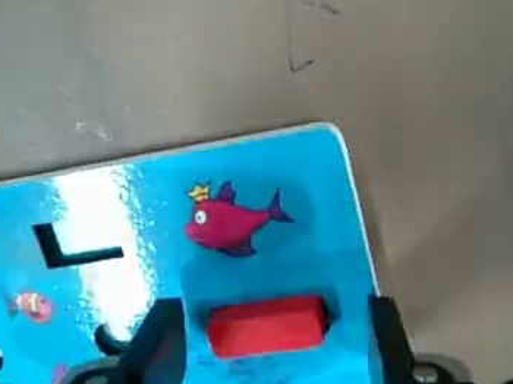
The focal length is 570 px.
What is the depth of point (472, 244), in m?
0.153
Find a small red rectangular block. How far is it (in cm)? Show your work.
Pixel: (285, 323)
Endpoints: (209, 335), (326, 319)
Size in the image = √((326 - 209)² + (335 - 319)²) = 118 px
Physical size ≈ 3.3 cm
Distance = focal length · physical size / size in the image = 570 · 3.3 / 118 = 15.9 cm
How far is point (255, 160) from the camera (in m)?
0.149
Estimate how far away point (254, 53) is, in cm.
14.7
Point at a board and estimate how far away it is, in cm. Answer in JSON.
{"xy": [13, 270], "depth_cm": 16.7}
